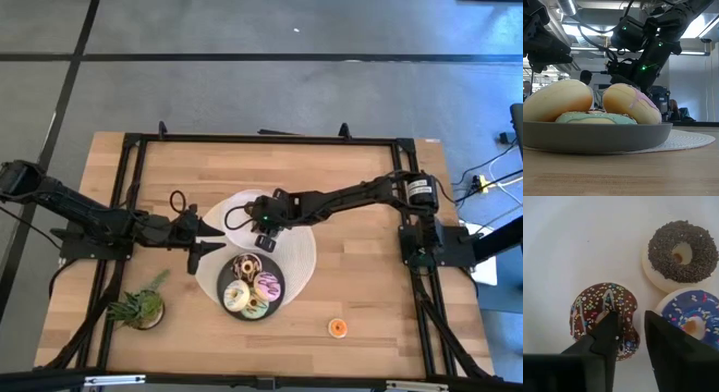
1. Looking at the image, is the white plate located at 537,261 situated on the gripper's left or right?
Left, judging by the image.
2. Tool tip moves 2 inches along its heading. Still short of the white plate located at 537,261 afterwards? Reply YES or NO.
NO
